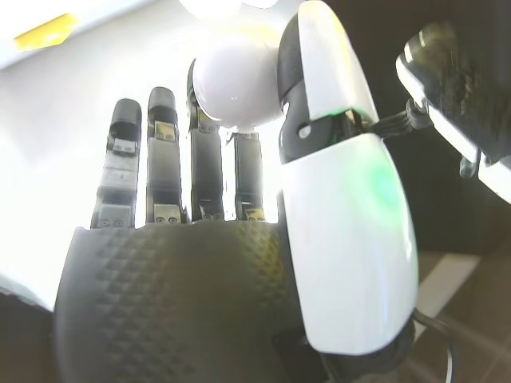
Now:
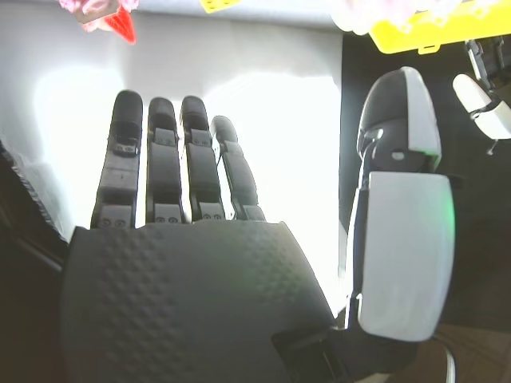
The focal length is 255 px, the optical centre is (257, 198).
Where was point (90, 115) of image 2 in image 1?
[9, 210]
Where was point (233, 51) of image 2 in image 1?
[138, 65]
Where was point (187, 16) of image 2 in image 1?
[59, 49]
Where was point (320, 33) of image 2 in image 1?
out of view
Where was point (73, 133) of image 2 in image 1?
[4, 232]
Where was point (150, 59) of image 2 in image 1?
[40, 124]
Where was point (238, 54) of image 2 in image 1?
[146, 66]
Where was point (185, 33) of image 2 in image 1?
[66, 72]
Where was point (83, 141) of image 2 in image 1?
[18, 235]
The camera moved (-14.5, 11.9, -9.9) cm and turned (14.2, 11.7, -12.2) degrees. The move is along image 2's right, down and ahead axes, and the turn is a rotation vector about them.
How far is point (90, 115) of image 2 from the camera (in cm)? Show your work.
In image 1: (9, 210)
Lens distortion: too large to triangulate
Depth ≈ 32.9 cm
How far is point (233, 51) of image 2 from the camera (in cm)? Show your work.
In image 1: (138, 65)
Lens distortion: too large to triangulate
Depth ≈ 41.8 cm
